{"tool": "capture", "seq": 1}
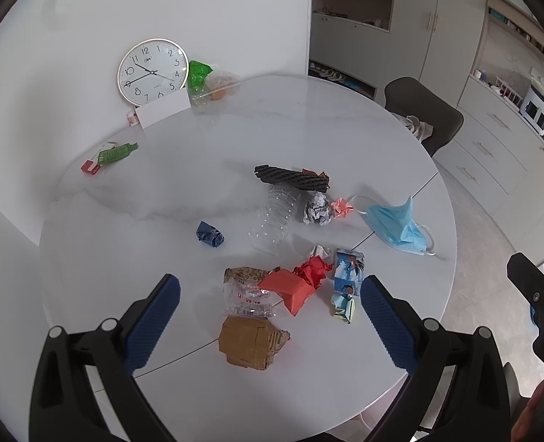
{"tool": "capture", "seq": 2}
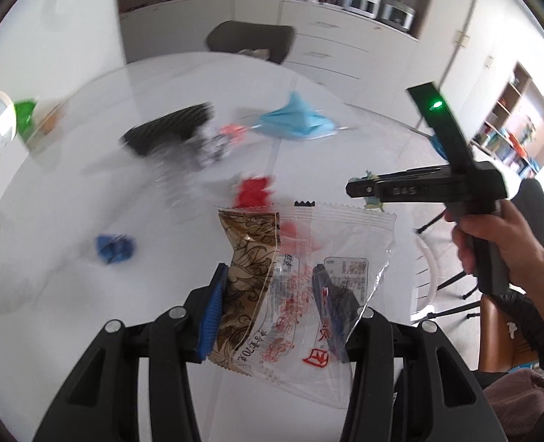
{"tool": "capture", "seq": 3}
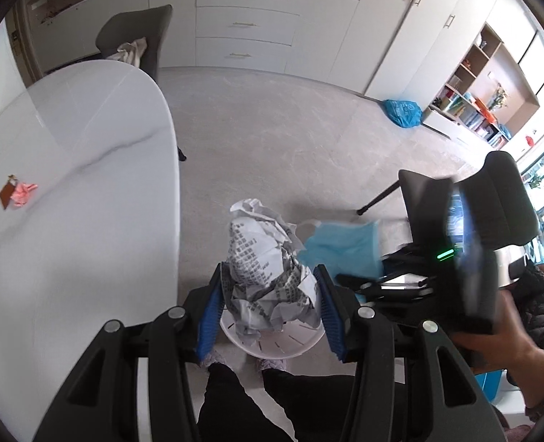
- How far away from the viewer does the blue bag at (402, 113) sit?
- 167.1 centimeters.
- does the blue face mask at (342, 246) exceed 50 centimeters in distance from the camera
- No.
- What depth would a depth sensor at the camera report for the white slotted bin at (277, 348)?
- 44.7 centimeters.
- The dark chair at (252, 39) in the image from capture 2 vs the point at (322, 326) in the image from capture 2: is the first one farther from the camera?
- Yes.
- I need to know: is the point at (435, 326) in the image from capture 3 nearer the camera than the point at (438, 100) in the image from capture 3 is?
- Yes.
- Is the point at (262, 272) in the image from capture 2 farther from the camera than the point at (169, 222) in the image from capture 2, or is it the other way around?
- The point at (169, 222) in the image from capture 2.
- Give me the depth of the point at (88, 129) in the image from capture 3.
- 27.1 centimeters.
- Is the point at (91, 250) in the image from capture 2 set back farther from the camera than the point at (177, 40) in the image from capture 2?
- No.
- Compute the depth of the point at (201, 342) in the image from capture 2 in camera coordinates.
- 6.7 centimeters.
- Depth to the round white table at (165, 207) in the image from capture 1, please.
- 44.1 centimeters.
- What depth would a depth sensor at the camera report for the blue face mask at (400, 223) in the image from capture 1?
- 35.0 centimeters.
